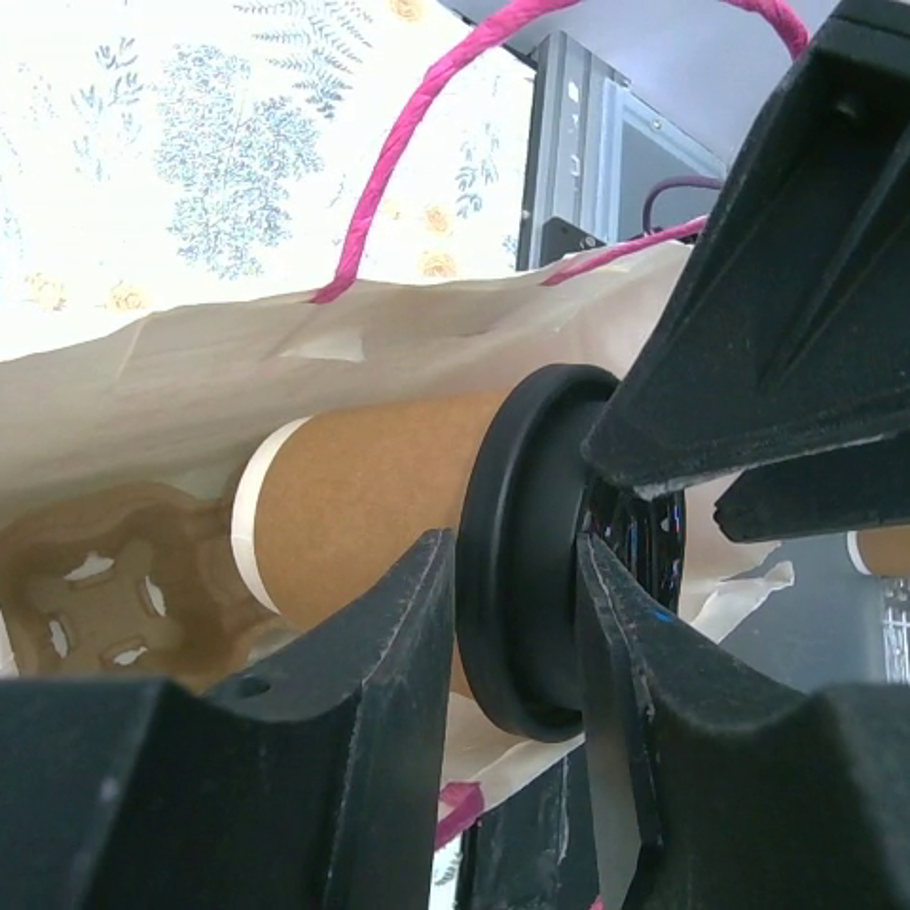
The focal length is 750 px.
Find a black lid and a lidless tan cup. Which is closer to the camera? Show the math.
Black lid: pixel (533, 493), depth ≈ 15.0 cm
Lidless tan cup: pixel (340, 488), depth ≈ 18.6 cm
Depths: 15.0 < 18.6
Closer to the camera: black lid
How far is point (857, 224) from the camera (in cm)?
11.1
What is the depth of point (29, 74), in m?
0.385
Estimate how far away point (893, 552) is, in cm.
73.9
